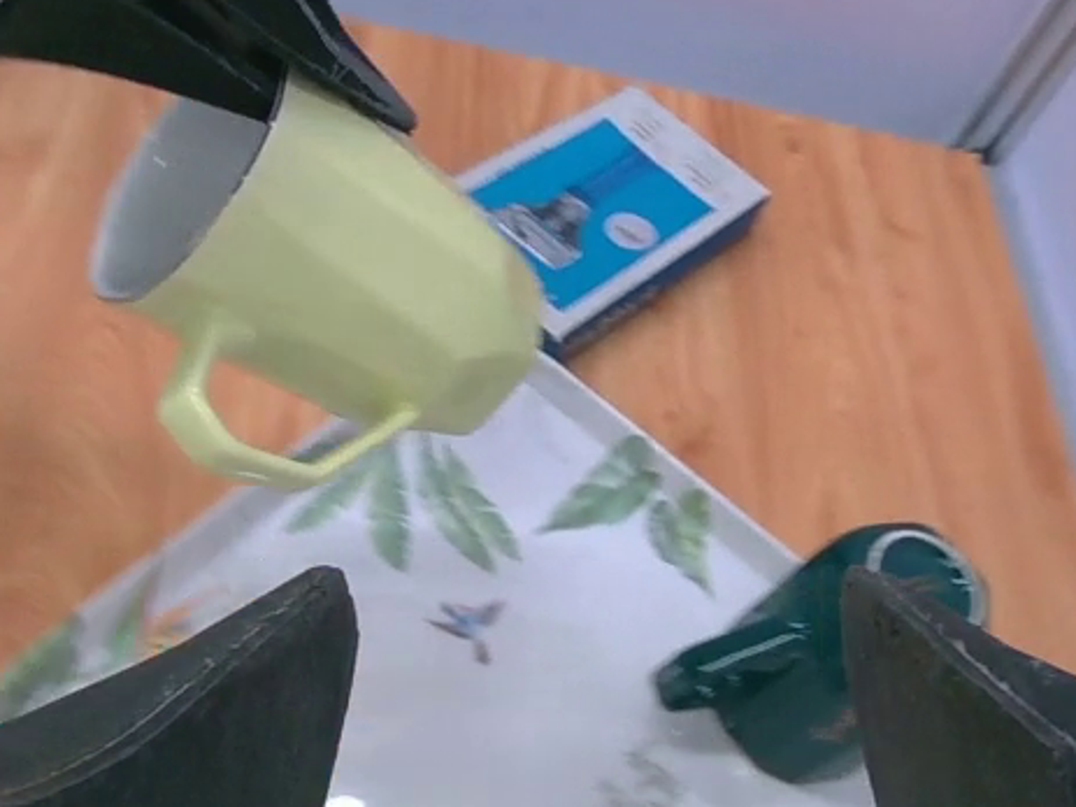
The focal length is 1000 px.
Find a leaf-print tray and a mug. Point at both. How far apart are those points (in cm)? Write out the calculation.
Leaf-print tray: at (540, 550), depth ~ 46.4 cm
Mug: at (307, 252), depth ~ 24.3 cm
Difference in the image plane ~ 9.7 cm
Depth difference = 46.4 - 24.3 = 22.1 cm
Total distance = sqrt(difference in the image plane**2 + depth difference**2) = sqrt(9.7**2 + 22.1**2) = 24.1 cm
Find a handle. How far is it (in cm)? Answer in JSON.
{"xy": [189, 417], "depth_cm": 23.1}
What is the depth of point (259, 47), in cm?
22.4
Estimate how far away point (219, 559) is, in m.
0.423
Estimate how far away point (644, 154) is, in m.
0.587
